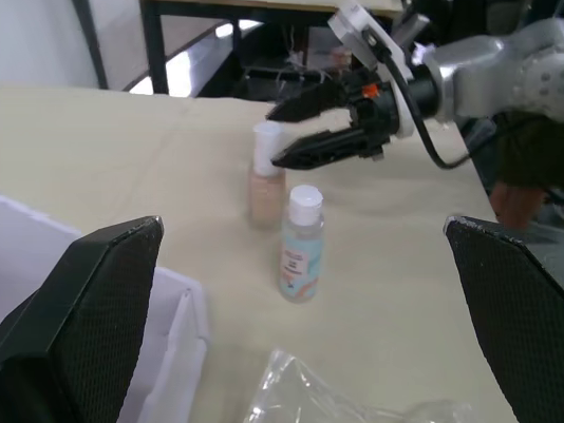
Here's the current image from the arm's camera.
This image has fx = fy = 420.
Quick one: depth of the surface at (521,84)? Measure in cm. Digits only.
33.4
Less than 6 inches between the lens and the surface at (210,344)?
No.
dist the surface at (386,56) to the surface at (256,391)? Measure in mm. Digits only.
262
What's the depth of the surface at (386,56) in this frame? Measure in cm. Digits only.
31.6
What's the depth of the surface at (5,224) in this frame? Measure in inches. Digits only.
9.4
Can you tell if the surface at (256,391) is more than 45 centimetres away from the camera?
No.
